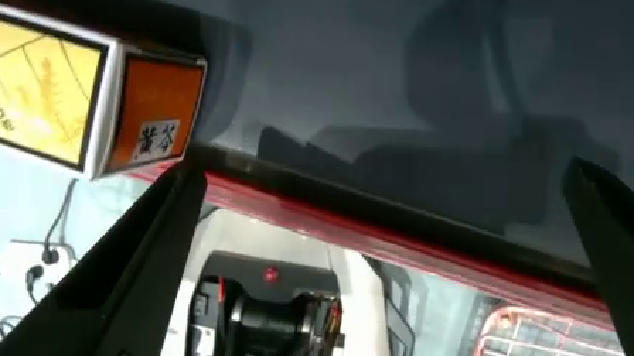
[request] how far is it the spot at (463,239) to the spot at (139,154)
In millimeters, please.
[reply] 103
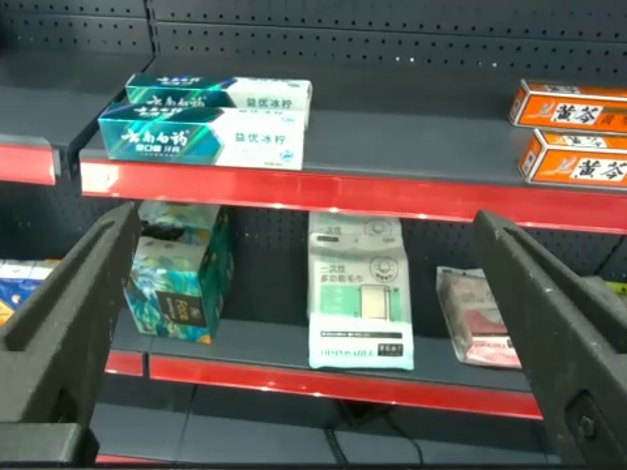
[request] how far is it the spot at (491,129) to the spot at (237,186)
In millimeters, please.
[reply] 318
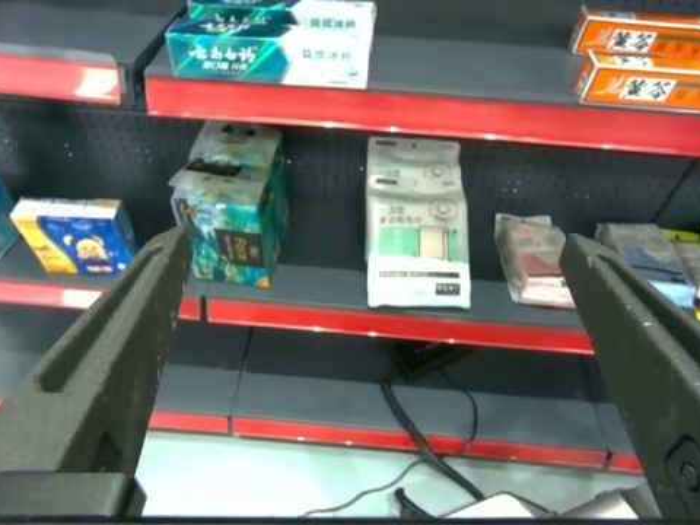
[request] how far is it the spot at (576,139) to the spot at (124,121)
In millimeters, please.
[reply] 748
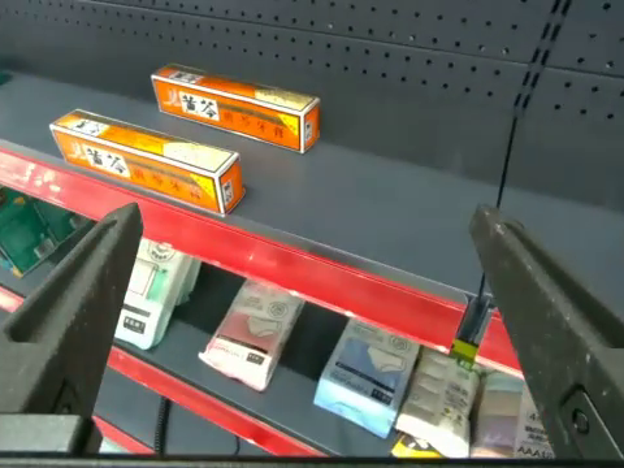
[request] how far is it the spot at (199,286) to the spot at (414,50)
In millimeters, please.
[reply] 557
